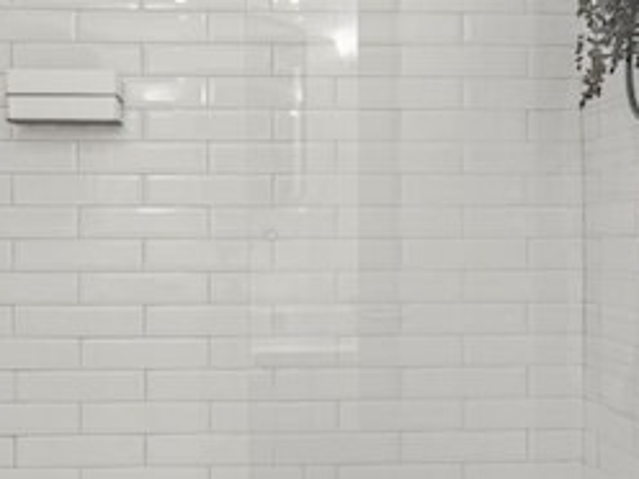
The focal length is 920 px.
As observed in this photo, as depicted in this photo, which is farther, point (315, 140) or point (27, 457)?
point (27, 457)

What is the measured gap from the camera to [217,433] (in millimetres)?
2210

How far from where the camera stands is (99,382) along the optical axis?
7.14 ft

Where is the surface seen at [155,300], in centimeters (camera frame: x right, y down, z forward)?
(-40, 15, 220)

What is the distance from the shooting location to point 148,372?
2.19 meters

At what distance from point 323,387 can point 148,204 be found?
79 centimetres

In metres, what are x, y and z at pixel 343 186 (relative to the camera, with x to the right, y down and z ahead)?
(0.04, -0.09, 1.59)

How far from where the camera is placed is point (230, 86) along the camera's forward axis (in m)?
2.22

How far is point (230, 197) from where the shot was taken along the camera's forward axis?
87.4 inches

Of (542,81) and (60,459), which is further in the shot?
(60,459)

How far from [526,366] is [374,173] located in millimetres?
419

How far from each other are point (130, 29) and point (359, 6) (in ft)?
2.70

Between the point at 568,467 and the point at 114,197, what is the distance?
1190mm

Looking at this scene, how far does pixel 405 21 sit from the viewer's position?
156cm

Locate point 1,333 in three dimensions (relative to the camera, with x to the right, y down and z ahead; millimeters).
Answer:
(-764, 226, 2160)

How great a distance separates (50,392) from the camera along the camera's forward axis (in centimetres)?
217

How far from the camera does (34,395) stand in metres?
2.17

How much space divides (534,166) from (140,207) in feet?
3.31

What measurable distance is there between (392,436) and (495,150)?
1.71 ft

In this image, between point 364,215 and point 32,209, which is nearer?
point 364,215

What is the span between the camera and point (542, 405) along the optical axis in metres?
1.60
